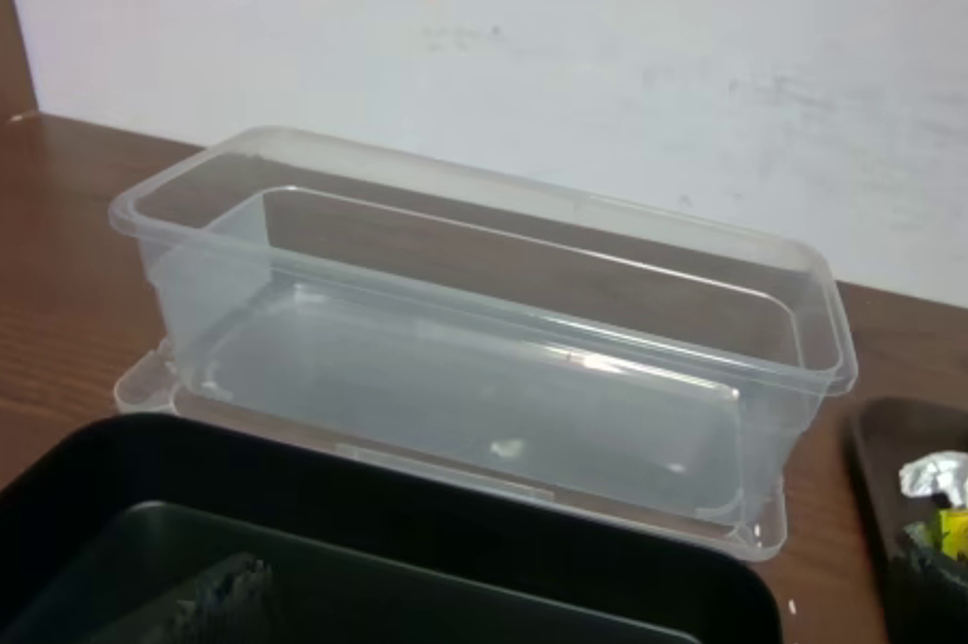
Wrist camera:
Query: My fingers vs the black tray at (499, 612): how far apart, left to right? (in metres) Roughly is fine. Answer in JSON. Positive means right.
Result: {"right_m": -0.03}
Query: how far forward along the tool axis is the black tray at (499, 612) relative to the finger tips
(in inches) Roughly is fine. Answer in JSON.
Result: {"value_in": 5}
